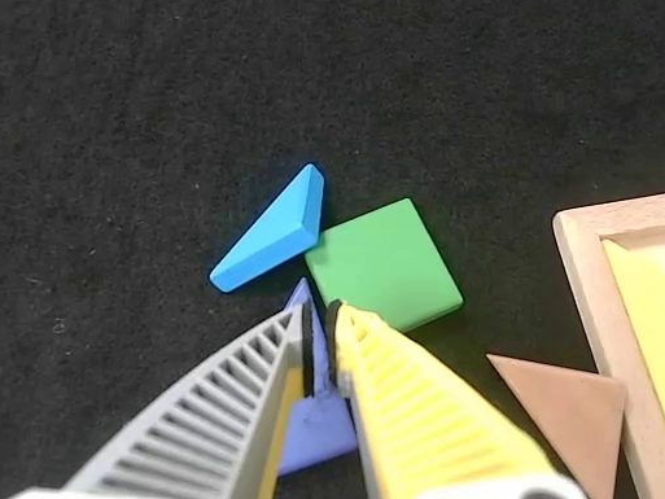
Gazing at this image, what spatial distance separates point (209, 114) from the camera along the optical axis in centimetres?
19.9

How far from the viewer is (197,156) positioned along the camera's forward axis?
0.634 feet

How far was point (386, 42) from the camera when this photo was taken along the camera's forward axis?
0.209 metres

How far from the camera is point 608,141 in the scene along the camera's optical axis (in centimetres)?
19.2

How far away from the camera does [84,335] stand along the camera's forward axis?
172 millimetres

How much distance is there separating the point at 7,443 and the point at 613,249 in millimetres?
179

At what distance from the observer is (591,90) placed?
0.200m

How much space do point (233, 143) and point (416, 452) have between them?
0.432 feet

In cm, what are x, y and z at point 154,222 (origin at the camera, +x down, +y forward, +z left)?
(-0.9, 18.5, 5.5)

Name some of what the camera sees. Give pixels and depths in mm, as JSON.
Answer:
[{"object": "brown triangle", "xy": [568, 415], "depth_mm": 156}, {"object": "green square", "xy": [384, 265], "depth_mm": 168}, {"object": "blue triangle", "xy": [272, 239], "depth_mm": 164}, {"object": "purple triangle", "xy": [315, 430], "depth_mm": 151}]

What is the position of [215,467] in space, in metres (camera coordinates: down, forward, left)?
(0.031, 0.086, 0.017)

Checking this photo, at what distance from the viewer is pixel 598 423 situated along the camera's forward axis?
0.510ft

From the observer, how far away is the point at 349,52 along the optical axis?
0.208 metres

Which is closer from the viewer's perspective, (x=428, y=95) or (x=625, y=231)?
(x=625, y=231)

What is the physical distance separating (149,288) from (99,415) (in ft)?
0.122

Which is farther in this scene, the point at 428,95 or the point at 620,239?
the point at 428,95

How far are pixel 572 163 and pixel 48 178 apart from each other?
0.169 meters

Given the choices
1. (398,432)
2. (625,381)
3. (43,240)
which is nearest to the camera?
(398,432)
